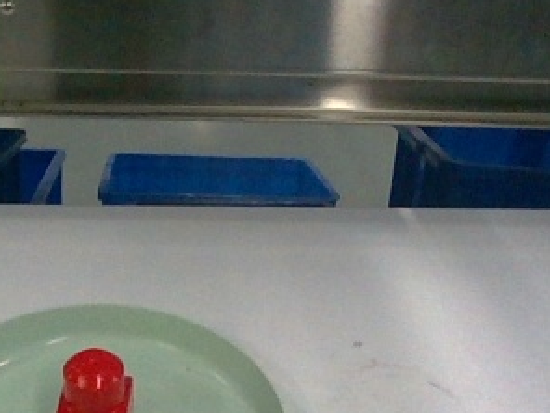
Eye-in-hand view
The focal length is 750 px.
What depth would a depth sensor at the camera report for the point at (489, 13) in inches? 20
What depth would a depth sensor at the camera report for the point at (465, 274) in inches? 21
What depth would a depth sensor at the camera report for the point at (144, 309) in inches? 16
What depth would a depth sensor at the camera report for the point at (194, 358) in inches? 16
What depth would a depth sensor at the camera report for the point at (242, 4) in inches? 19
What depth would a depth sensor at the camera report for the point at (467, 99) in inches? 21
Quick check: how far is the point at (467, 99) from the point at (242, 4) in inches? 7
